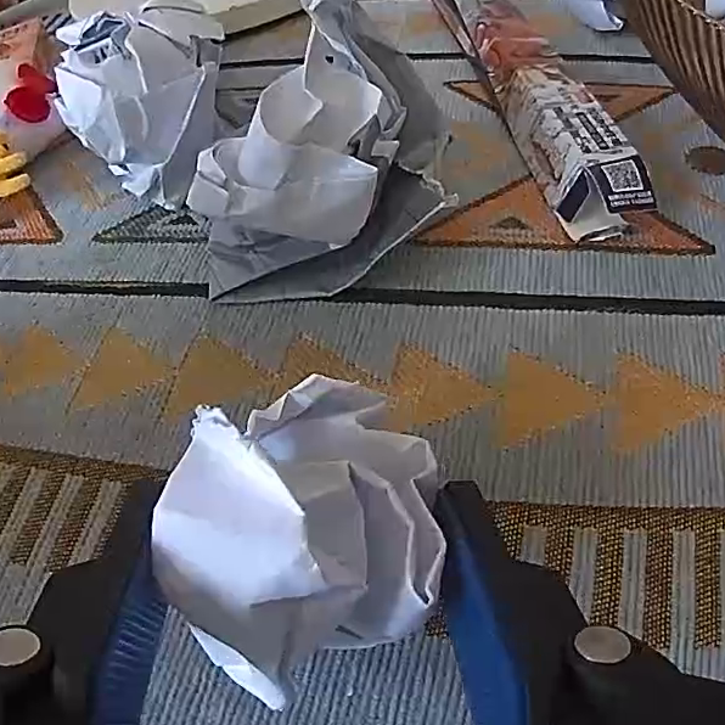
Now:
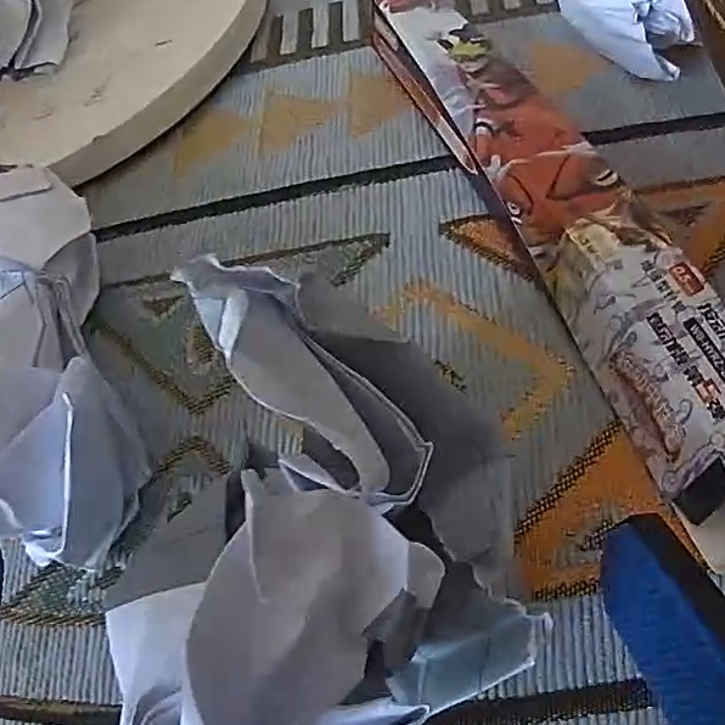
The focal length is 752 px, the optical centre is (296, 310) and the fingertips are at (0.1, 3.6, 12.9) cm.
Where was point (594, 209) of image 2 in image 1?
[537, 64]
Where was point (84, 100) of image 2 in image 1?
out of view
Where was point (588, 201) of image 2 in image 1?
[534, 60]
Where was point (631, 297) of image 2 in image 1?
[546, 99]
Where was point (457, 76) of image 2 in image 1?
[475, 2]
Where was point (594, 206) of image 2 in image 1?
[537, 63]
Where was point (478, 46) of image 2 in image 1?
out of view
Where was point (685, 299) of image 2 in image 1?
[580, 104]
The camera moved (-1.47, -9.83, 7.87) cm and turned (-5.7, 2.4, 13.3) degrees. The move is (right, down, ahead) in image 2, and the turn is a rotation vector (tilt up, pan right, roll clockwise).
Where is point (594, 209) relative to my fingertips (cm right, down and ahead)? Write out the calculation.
Same point in image 1: (537, 64)
Lens distortion: too large to triangulate
Depth: about 14.4 cm
Right of the camera: about 6.1 cm
Down from the camera: about -2.1 cm
Offset = (right, down, depth) - fingertips = (6.1, -2.1, 14.4) - (0.1, 3.6, 12.9) = (6.0, -5.7, 1.5) cm
Between the fingers? no
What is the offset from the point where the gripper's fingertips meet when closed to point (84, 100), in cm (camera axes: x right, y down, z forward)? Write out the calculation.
Same point in image 1: out of view, so can't triangulate
Depth: about 22.4 cm
Right of the camera: about -6.7 cm
Down from the camera: about -6.6 cm
Offset = (right, down, depth) - fingertips = (-6.7, -6.6, 22.4) - (0.1, 3.6, 12.9) = (-6.8, -10.2, 9.5) cm
Between the fingers? no
